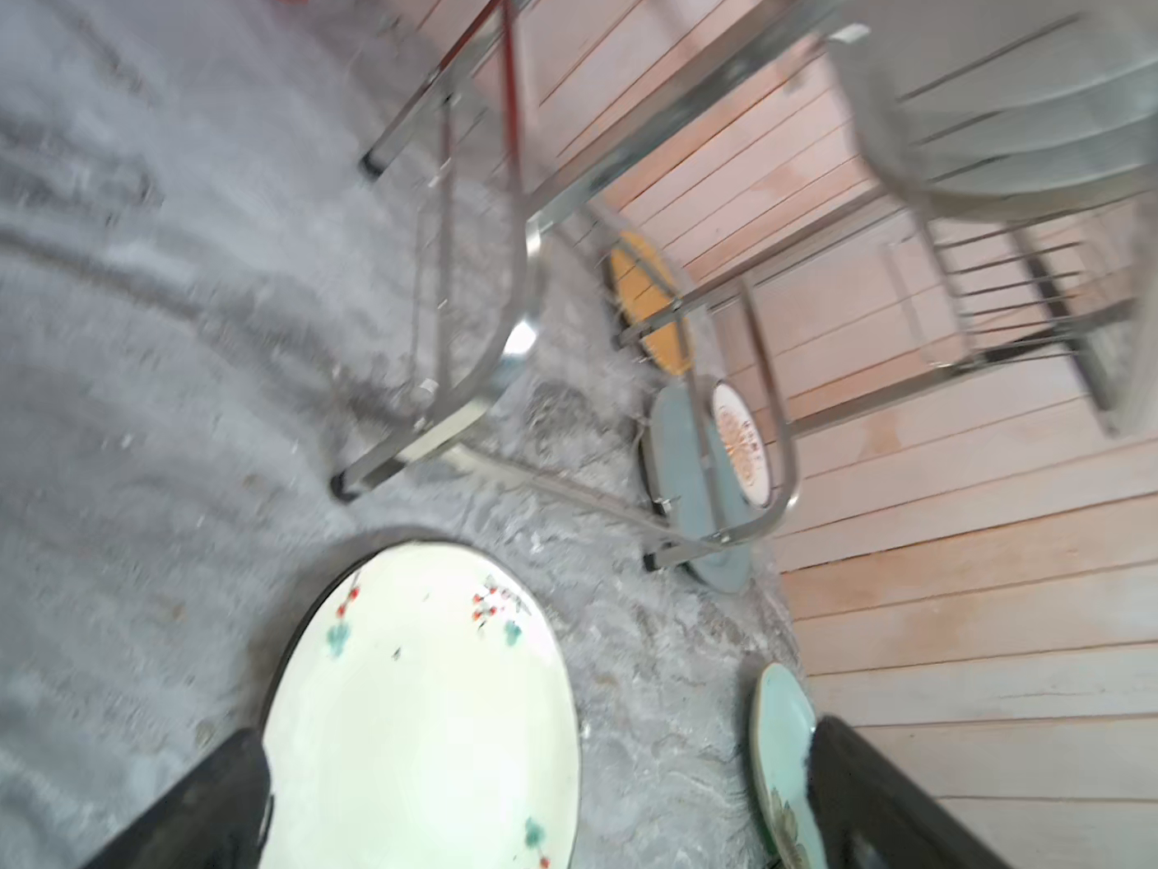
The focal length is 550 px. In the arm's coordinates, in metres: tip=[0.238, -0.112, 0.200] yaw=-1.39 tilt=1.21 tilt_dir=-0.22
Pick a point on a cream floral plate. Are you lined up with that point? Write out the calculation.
Cream floral plate: at (423, 731)
Going straight down, the gripper lands at: (157, 794)
Offset right in the image ≈ 0.112 m
Offset up in the image ≈ 0.027 m
Image right, in the arm's axes = (cos(yaw), sin(yaw)) = (cos(-1.39), sin(-1.39)) = (0.180, -0.984)
Image up, in the arm's axes = (-sin(yaw), cos(yaw)) = (0.984, 0.180)
Move = offset right · image right + offset up · image up = 0.112 · (0.180, -0.984) + 0.027 · (0.984, 0.180) = (0.047, -0.105) m
Target = tip + move = (0.238, -0.112) + (0.047, -0.105) = (0.285, -0.217) m
Distance to move = √(0.047² + (-0.105)²) = 0.115 m
Lined up (within 0.02 m)? 0.115 ≥ 0.02, so no
